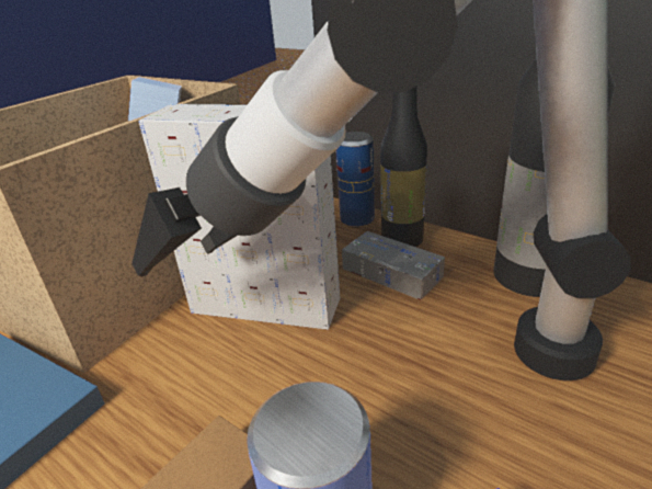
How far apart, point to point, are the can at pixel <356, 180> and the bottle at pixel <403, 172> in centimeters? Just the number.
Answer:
9
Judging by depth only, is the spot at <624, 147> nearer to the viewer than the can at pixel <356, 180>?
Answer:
No
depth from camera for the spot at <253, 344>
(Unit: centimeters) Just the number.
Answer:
51
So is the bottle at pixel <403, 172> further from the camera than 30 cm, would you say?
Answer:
Yes
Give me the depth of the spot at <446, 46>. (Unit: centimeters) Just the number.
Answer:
21
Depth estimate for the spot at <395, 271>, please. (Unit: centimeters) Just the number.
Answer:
56
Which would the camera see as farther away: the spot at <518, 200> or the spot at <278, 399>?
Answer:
spot at <518, 200>
